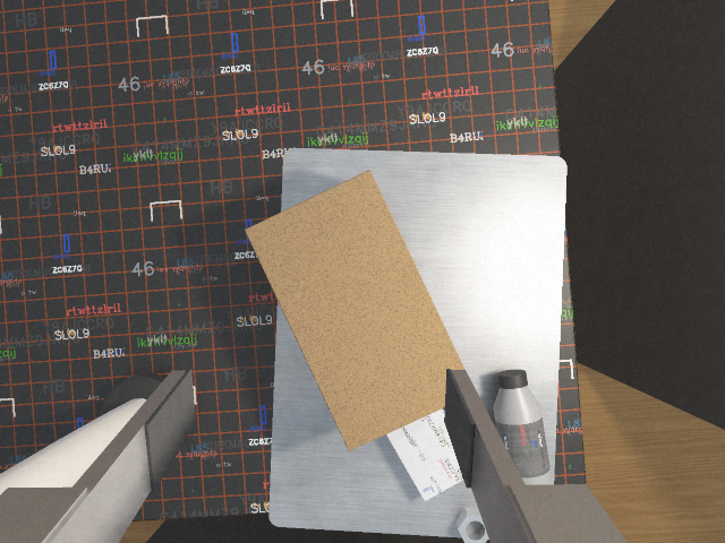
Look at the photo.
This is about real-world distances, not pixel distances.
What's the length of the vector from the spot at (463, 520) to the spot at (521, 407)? 143 millimeters.
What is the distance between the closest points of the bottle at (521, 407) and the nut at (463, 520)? 42 millimeters.
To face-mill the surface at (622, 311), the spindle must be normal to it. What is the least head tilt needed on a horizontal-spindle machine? 0°.
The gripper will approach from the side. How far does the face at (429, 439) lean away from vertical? 90°.
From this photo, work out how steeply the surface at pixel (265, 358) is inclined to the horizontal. 0°.
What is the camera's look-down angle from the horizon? 88°.
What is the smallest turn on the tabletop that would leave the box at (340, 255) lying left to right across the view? 65°.
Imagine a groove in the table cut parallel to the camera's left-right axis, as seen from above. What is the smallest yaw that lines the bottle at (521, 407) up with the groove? 81°.
